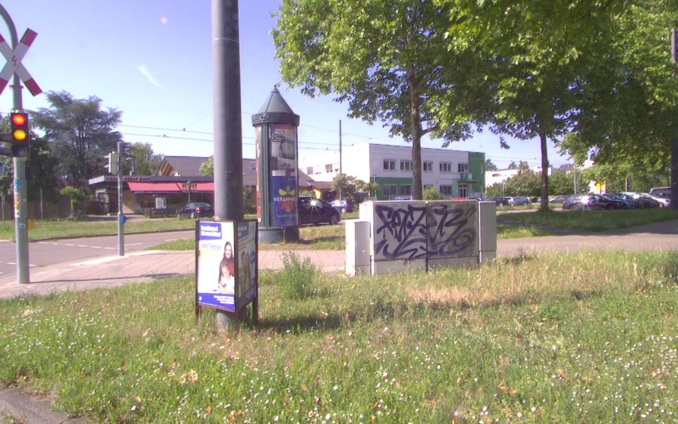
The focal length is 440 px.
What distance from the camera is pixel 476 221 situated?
912cm

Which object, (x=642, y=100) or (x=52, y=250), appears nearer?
(x=52, y=250)

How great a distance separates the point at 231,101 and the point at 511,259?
300 inches

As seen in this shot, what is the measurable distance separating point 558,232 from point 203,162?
51.3 metres

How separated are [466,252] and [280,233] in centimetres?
781

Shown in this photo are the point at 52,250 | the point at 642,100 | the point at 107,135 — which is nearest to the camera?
the point at 52,250

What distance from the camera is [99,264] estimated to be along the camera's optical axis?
11.2 m

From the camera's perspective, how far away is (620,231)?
57.4 ft

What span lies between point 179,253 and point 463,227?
28.5ft

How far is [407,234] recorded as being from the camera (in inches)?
341

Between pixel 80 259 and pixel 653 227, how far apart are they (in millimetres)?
21527

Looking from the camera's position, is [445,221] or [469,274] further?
[445,221]

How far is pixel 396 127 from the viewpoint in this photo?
24333mm

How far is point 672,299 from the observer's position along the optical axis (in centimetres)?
541

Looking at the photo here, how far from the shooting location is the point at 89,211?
152ft

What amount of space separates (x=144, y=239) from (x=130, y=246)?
166 centimetres

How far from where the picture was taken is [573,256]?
10131mm

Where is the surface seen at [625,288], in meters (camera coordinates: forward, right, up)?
(6.48, 4.17, -1.06)

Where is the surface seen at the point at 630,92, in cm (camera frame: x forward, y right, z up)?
(2217, 1463, 578)

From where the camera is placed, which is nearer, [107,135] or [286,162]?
[286,162]

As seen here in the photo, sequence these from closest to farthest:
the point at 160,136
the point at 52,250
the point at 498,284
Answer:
1. the point at 498,284
2. the point at 52,250
3. the point at 160,136

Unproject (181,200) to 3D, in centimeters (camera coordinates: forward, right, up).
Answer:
(4946, -1753, 130)

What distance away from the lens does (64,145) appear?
2579 inches
